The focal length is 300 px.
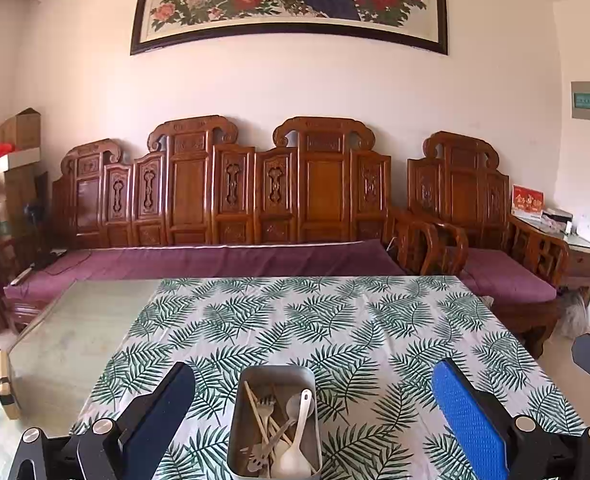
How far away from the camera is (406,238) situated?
1190 millimetres

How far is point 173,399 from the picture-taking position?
90 millimetres

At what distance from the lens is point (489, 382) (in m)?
0.443

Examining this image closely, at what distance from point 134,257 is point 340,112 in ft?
4.233

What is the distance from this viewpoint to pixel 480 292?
0.980 meters

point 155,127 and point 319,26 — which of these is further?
point 155,127

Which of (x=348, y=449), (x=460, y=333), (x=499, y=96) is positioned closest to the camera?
(x=348, y=449)

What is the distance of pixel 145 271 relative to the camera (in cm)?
119.2

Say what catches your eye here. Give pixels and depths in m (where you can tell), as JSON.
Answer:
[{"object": "grey metal tin", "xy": [239, 453], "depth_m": 0.315}, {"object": "glass-topped table", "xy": [69, 338]}, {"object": "carved wooden sofa", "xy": [239, 203], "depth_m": 1.498}, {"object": "leaf-print tablecloth", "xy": [363, 338], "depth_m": 0.608}, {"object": "white spoon", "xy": [296, 453], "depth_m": 0.323}]

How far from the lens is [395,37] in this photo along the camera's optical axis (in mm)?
1293

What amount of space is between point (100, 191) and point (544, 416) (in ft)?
6.917

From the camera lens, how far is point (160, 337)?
1.971 ft

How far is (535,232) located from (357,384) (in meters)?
1.414

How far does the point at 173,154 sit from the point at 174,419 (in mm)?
1604

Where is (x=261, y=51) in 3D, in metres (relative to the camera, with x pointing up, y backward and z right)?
(1.024, -1.355, -0.193)

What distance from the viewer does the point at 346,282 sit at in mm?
855

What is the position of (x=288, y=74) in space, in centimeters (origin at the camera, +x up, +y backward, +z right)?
(88.3, -140.0, -4.4)

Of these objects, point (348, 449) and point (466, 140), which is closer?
point (348, 449)
